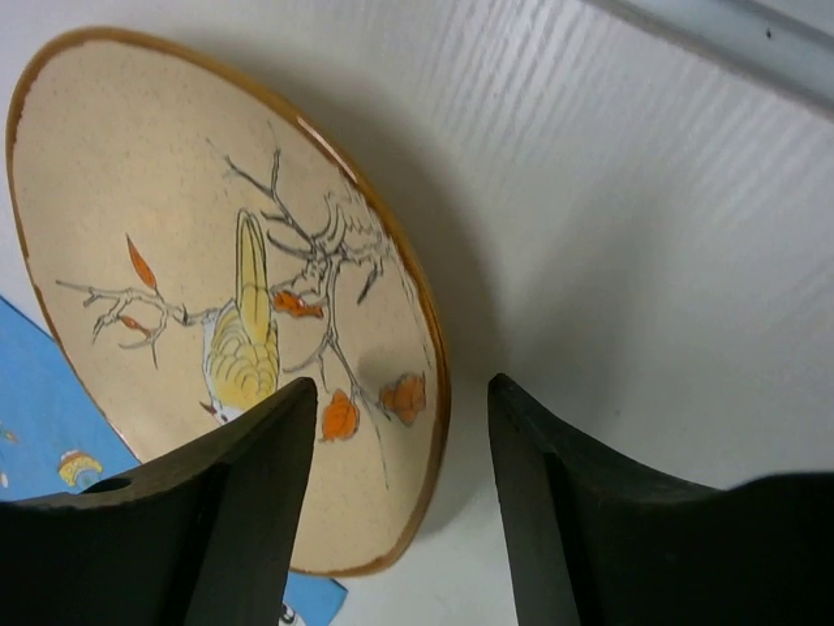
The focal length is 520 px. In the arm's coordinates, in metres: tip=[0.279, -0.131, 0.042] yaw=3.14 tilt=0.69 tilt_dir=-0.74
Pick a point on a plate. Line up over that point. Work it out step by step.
Plate: pixel (222, 286)
Spot straight below the gripper: (401, 383)
Offset right in the image ≈ -0.073 m
Offset up in the image ≈ 0.016 m
Image right, in the arm's axes = (cos(yaw), sin(yaw)) = (cos(3.14), sin(3.14)) = (-1.000, 0.002)
Image up, in the arm's axes = (-sin(yaw), cos(yaw)) = (-0.002, -1.000)
Move = offset right × image right + offset up × image up = -0.073 × (-1.000, 0.002) + 0.016 × (-0.002, -1.000) = (0.073, -0.016) m
Goal = tip + move = (0.279, -0.131) + (0.073, -0.016) = (0.352, -0.147) m
Length of the move = √(0.073² + (-0.016)²) = 0.075 m
Lined up to begin with (within 0.02 m)? 0.075 ≥ 0.02, so no
